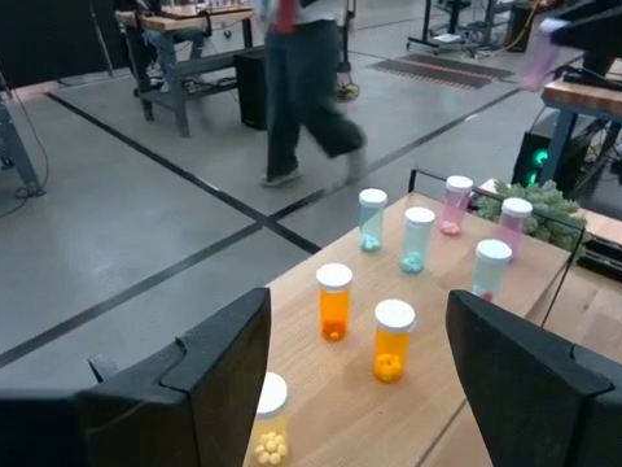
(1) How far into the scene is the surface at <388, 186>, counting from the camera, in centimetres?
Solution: 258.3
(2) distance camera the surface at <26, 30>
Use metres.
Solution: 3.795
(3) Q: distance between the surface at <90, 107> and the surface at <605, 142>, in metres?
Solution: 4.078
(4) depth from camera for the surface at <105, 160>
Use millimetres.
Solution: 2995
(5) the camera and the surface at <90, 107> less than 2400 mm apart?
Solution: no
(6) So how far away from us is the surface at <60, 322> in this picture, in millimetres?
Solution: 1719
